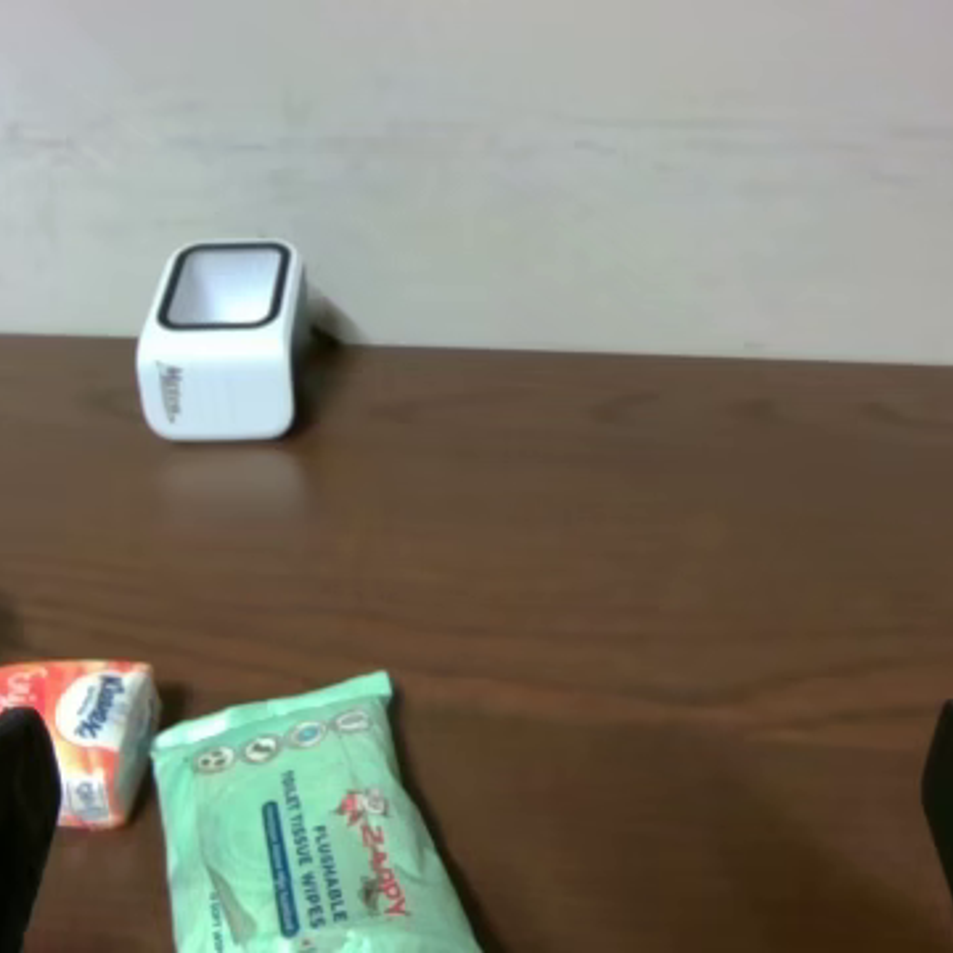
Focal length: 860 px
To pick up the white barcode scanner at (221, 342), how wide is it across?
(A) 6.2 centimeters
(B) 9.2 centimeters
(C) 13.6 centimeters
(B) 9.2 centimeters
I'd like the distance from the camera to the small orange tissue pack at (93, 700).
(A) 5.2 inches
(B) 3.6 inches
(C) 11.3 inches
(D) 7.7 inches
(C) 11.3 inches
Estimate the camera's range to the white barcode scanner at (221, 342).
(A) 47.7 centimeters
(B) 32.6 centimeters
(A) 47.7 centimeters
